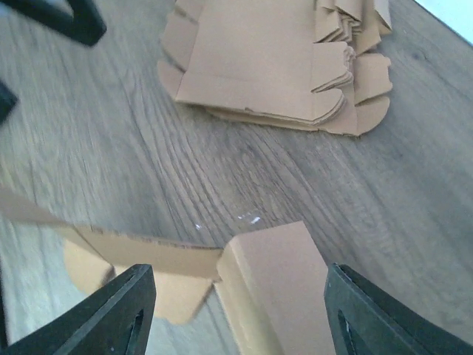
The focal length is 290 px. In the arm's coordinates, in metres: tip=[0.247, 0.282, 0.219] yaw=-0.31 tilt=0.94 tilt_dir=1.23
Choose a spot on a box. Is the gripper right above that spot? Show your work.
Box: pixel (273, 285)
Going straight down, the gripper lands at: (229, 316)
Offset right in the image ≈ 0.023 m
Offset up in the image ≈ 0.010 m
Image right, in the arm's axes = (cos(yaw), sin(yaw)) = (cos(-0.31), sin(-0.31)) = (0.952, -0.305)
Image up, in the arm's axes = (-sin(yaw), cos(yaw)) = (0.305, 0.952)
Move = offset right × image right + offset up × image up = 0.023 × (0.952, -0.305) + 0.010 × (0.305, 0.952) = (0.025, 0.003) m
Goal = tip + move = (0.247, 0.282) + (0.025, 0.003) = (0.272, 0.285) m
Length of the move = √(0.025² + 0.003²) = 0.025 m
Lined up (within 0.02 m)? 0.025 ≥ 0.02, so no
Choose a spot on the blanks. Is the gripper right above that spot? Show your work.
Blanks: pixel (273, 66)
Going straight down, the gripper lands at: (229, 316)
Offset right in the image ≈ 0.056 m
Offset up in the image ≈ 0.313 m
Image right, in the arm's axes = (cos(yaw), sin(yaw)) = (cos(-0.31), sin(-0.31)) = (0.952, -0.305)
Image up, in the arm's axes = (-sin(yaw), cos(yaw)) = (0.305, 0.952)
Move = offset right × image right + offset up × image up = 0.056 × (0.952, -0.305) + 0.313 × (0.305, 0.952) = (0.149, 0.281) m
Goal = tip + move = (0.247, 0.282) + (0.149, 0.281) = (0.396, 0.563) m
Length of the move = √(0.149² + 0.281²) = 0.318 m
Lined up (within 0.02 m)? 0.318 ≥ 0.02, so no
